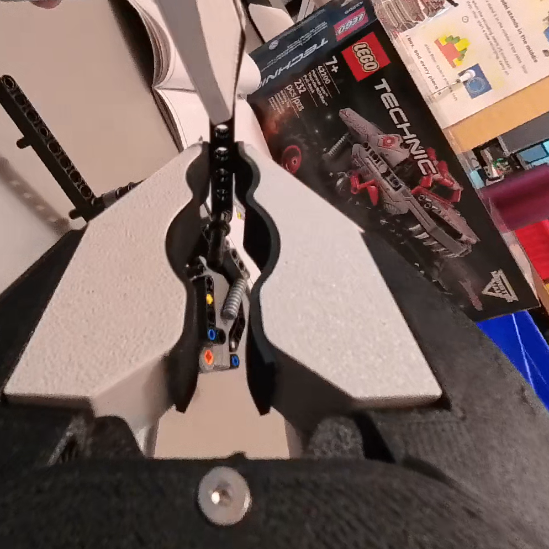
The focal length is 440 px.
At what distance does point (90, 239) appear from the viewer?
0.09 meters

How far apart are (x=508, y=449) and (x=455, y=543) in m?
0.02

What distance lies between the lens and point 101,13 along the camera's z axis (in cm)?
27.0

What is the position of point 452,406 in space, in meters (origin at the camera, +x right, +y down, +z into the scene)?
(0.024, 0.017, 0.071)

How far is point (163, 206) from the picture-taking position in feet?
0.32

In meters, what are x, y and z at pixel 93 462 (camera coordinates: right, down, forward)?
(-0.022, 0.021, 0.056)

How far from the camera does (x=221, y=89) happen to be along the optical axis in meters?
0.11

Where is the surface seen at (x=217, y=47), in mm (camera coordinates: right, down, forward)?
(-14, -57, 100)

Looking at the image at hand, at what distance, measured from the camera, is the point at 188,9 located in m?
0.09

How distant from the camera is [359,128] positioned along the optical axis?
377 mm

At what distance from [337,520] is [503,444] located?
2.7 cm

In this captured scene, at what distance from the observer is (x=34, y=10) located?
0.22m

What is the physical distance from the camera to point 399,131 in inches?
14.46

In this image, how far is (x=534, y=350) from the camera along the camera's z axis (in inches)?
25.47
